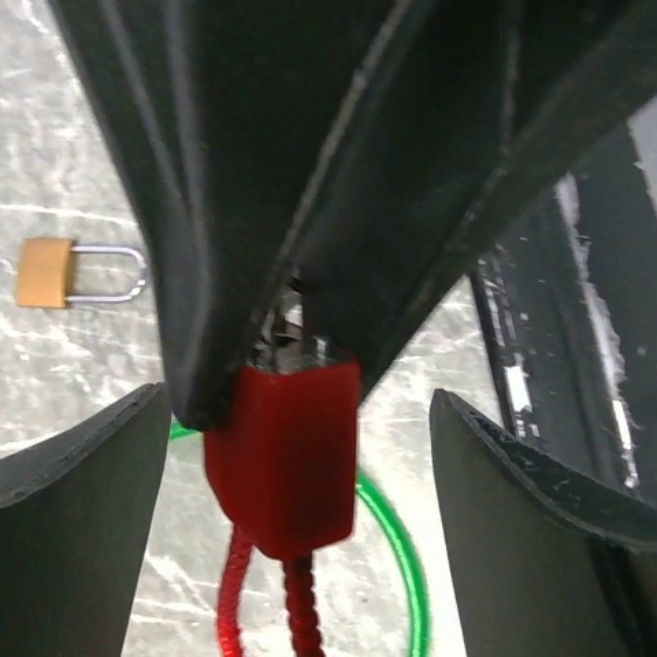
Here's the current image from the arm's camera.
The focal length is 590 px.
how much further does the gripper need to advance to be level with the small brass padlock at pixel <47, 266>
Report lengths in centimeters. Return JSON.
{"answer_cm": 25.8}
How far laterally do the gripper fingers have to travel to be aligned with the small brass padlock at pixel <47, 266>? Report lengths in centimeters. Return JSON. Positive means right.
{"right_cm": -22.1}
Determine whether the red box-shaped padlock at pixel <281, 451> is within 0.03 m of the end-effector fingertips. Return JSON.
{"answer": false}
